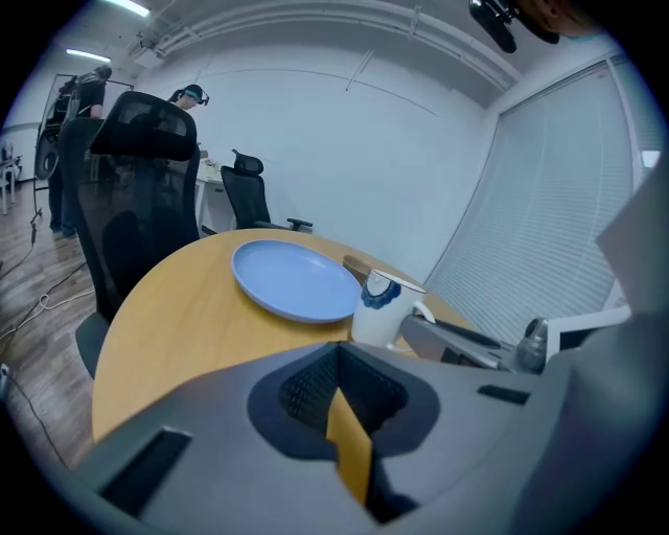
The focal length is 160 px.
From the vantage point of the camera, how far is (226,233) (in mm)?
348

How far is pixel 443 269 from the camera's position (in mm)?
1046

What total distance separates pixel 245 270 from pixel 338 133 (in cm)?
152.7

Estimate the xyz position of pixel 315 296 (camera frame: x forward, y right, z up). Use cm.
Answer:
(27.7, -3.4, -5.4)

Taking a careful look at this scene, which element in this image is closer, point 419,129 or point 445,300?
point 445,300

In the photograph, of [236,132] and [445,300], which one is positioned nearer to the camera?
[445,300]

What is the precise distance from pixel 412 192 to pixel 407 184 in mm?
87

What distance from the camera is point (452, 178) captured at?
114.4 centimetres

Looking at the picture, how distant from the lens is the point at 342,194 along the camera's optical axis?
1338mm

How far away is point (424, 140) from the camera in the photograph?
1.086 metres

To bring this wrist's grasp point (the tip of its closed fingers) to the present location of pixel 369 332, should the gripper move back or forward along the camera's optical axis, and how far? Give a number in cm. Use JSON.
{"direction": "forward", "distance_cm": 6.2}

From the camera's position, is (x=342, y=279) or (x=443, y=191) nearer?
(x=342, y=279)

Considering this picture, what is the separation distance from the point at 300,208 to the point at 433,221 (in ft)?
4.056

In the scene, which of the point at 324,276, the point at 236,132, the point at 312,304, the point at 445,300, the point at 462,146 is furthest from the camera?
the point at 236,132

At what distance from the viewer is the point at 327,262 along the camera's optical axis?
0.394m

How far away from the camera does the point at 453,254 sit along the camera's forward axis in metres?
1.002

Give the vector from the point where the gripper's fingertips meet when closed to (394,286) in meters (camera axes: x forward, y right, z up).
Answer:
(0.047, 0.054, 0.032)

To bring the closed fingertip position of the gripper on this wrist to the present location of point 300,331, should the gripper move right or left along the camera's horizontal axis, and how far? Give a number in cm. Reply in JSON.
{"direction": "left", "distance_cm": 5.3}

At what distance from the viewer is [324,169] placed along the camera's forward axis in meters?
1.287

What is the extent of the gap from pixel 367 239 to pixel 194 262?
135.1 centimetres

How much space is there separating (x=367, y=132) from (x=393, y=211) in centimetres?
76.1

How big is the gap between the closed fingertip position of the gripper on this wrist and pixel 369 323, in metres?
0.071

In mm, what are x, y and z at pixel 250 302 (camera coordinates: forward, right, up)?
(202, -117, -51)

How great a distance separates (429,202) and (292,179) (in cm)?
127.2

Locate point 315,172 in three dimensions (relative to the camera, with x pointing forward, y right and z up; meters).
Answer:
(1.305, -0.173, 0.844)

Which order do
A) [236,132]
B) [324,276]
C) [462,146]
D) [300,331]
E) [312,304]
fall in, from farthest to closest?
[236,132]
[462,146]
[324,276]
[312,304]
[300,331]

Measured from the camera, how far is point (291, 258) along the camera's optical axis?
0.361 meters
